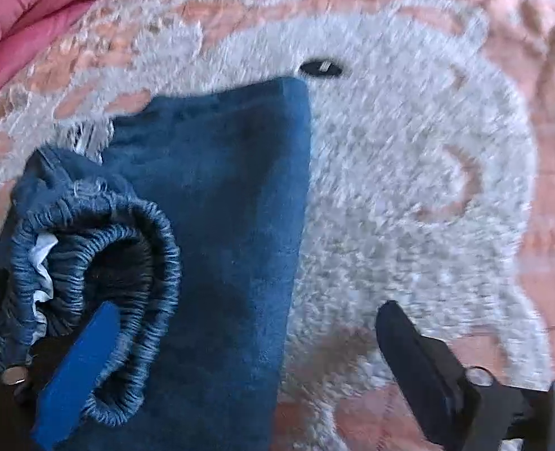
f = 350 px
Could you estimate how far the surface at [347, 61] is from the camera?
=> 214 mm
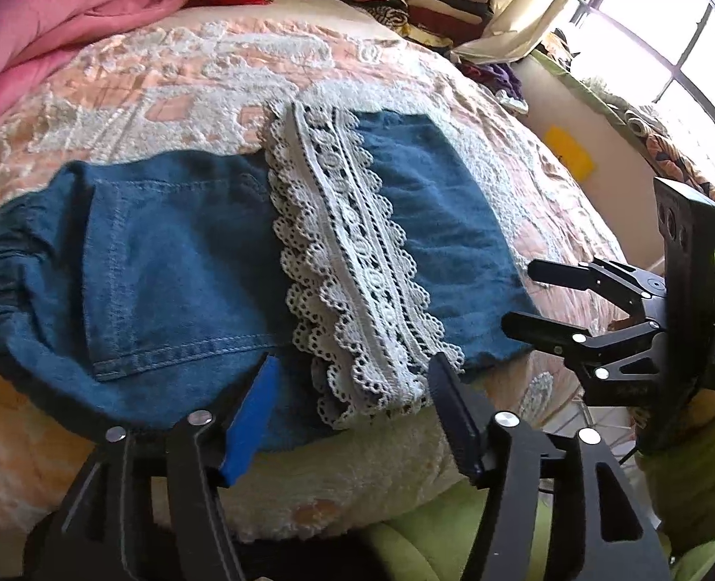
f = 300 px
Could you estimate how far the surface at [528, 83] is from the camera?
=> 1258 mm
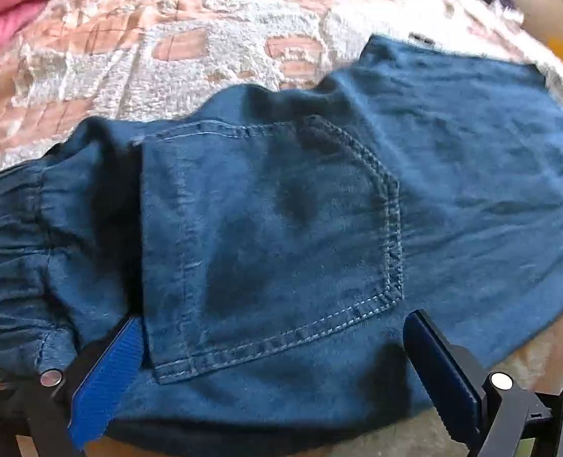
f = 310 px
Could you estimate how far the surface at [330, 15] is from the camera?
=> 263 mm
